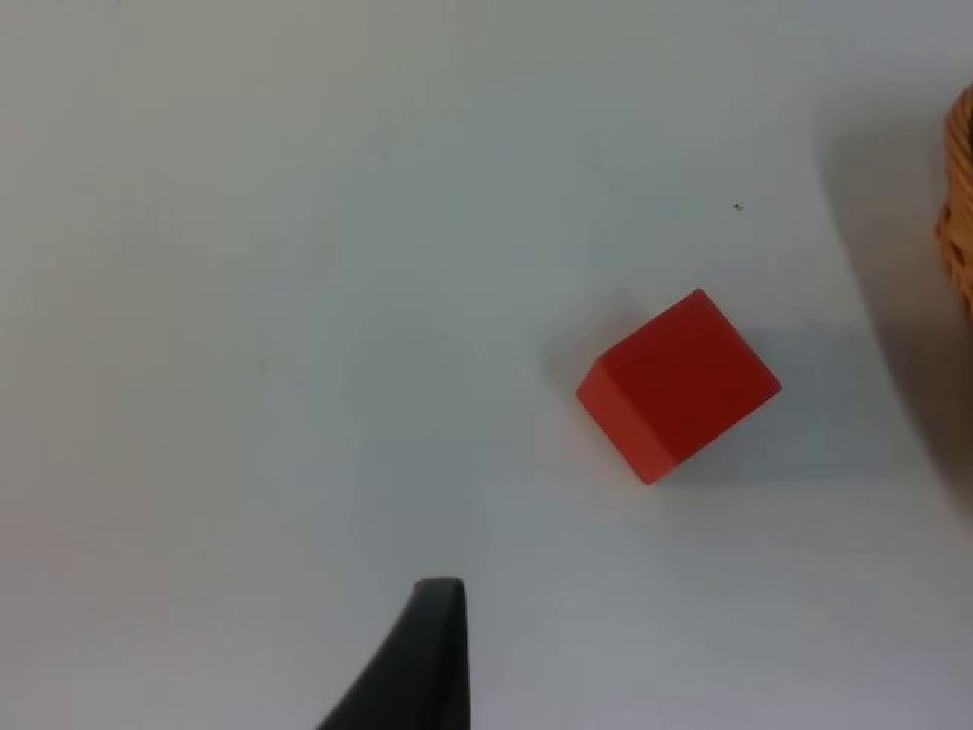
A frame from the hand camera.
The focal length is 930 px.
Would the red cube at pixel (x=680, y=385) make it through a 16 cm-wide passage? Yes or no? yes
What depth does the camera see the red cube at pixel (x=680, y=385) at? 33.3 cm
